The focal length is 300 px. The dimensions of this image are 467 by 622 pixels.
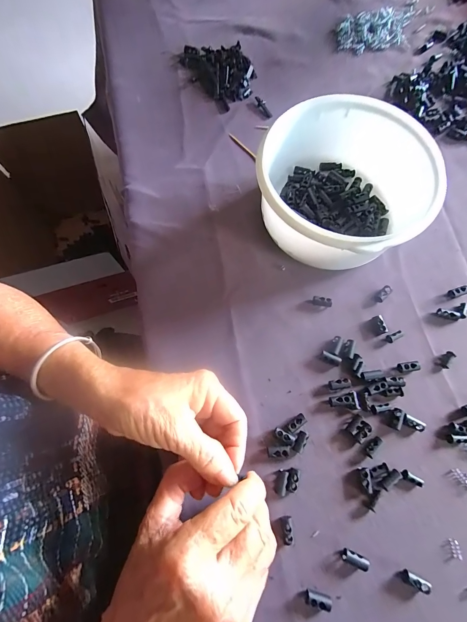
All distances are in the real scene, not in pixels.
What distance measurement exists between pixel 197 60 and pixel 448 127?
0.330 metres

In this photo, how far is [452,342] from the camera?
28.5cm

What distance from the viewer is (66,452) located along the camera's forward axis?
0.256 m

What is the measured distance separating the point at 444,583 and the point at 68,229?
103.5 cm

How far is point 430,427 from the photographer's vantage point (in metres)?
0.265

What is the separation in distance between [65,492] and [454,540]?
319 mm

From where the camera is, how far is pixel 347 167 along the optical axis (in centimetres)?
34.1

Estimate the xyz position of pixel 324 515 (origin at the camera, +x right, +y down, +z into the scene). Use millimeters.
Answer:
(75, 168, 244)

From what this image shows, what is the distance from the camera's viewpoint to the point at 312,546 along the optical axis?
237 millimetres

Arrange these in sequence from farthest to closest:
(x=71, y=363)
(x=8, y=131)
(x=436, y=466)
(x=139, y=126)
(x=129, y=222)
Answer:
1. (x=8, y=131)
2. (x=139, y=126)
3. (x=129, y=222)
4. (x=436, y=466)
5. (x=71, y=363)

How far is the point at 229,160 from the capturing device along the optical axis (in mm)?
353

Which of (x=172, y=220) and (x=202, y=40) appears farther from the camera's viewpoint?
(x=202, y=40)

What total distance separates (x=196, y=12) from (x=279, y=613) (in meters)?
0.692

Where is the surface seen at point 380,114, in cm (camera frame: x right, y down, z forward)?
(14.1, -18.8, 28.5)

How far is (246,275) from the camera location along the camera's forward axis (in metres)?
0.306

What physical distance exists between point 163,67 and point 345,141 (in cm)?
26.9

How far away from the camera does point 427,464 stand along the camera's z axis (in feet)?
0.831

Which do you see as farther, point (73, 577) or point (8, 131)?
point (8, 131)

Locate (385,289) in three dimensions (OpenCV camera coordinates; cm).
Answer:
(15.4, -2.2, 30.0)

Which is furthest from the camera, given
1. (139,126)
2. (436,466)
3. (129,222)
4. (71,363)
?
(139,126)

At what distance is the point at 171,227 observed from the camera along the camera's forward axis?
1.067 ft

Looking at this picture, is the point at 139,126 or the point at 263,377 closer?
the point at 263,377

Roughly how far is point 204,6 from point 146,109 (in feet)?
0.662
